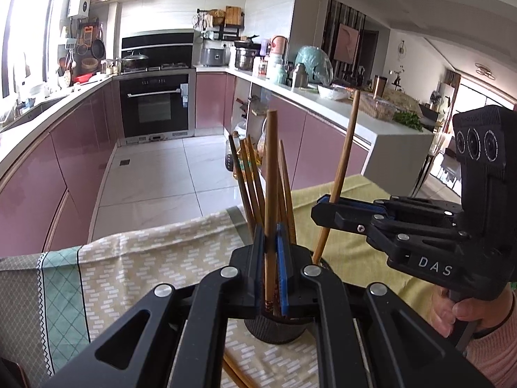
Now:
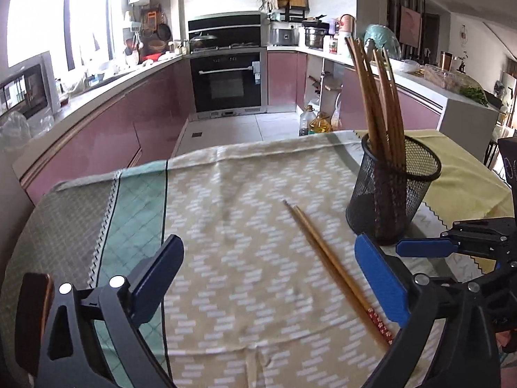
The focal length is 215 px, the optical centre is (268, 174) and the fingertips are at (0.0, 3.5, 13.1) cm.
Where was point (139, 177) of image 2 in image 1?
[57, 269]
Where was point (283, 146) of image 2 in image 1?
[182, 233]
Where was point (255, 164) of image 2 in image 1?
[155, 257]
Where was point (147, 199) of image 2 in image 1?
[68, 295]
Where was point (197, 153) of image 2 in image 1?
[102, 243]
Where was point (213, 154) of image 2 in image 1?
[117, 245]
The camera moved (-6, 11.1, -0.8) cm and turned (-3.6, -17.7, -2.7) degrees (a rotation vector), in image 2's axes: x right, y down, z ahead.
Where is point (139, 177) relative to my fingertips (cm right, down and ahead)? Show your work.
Same point in image 1: (57, 269)
Lens distortion: too large to triangulate
Depth: about 28.4 cm
Right of the camera: about -19.6 cm
Down from the camera: about 0.3 cm
From the fingertips = (right, down, depth) - fingertips = (-19.6, 0.3, 28.4) - (0.0, 3.5, 13.1) = (-19.6, -3.2, 15.3) cm
Is that point where the fingertips would close? no
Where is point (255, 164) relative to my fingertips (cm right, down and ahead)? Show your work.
Same point in image 1: (155, 257)
Lens distortion: too large to triangulate
Depth: about 31.6 cm
Right of the camera = (x - centre x) * depth / focal length = (255 - 268) * 31.6 / 215 = -1.9 cm
Down from the camera = (y - centre y) * depth / focal length = (164 - 174) * 31.6 / 215 = -1.5 cm
From the fingertips = (right, down, depth) - fingertips = (-1.9, -1.5, 31.6) - (0.0, 3.5, 13.1) = (-1.9, -5.0, 18.5) cm
Is that point where the fingertips would close? no
